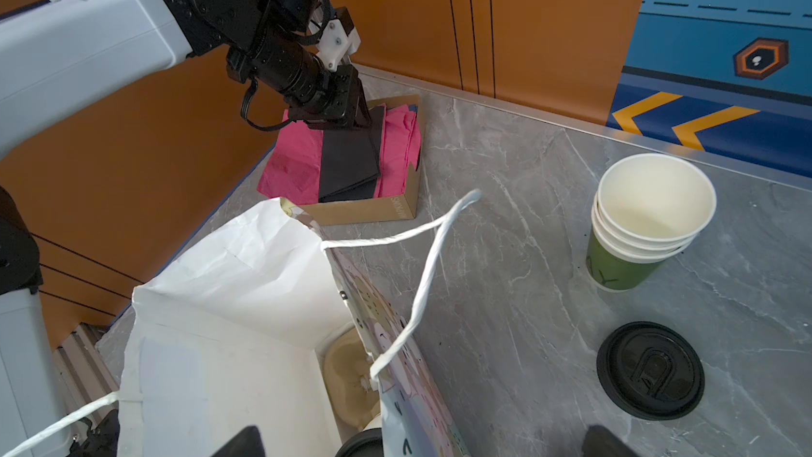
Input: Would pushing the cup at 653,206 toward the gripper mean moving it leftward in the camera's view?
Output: Yes.
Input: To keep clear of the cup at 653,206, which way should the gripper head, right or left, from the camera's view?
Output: Left.
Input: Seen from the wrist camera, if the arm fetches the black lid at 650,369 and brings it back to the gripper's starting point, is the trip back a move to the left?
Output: Yes.
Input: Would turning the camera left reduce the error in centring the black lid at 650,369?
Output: No.
